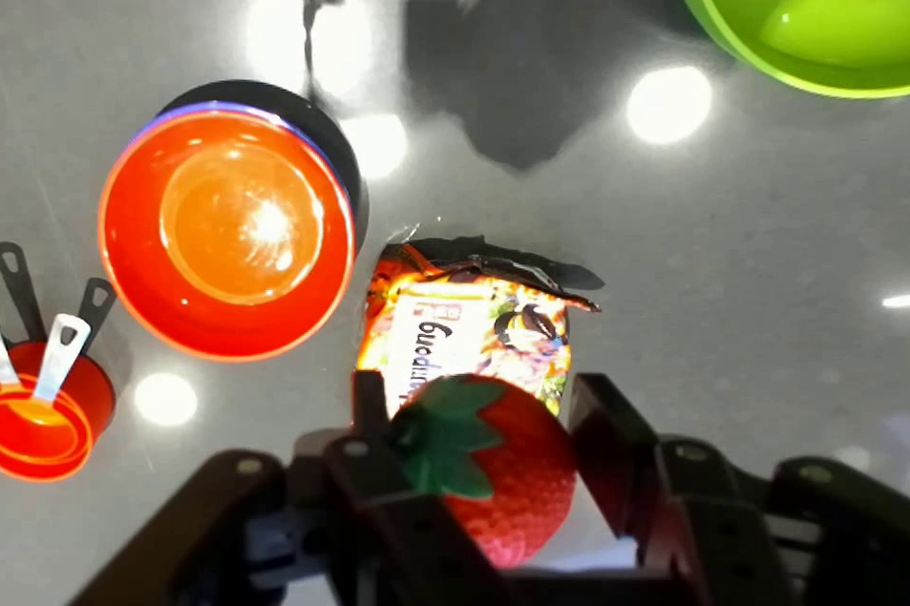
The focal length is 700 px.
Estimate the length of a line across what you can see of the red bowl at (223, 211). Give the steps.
True size ≈ 13.9 cm
Edge pixels: (126, 150), (327, 318)
Size in pixels = √((327 − 126)² + (318 − 150)²) = 262 px
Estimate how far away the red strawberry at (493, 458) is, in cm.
15.8
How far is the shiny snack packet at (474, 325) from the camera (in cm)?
40.5
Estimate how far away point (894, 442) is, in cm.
48.7
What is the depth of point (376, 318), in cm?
41.6
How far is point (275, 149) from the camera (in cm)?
39.3
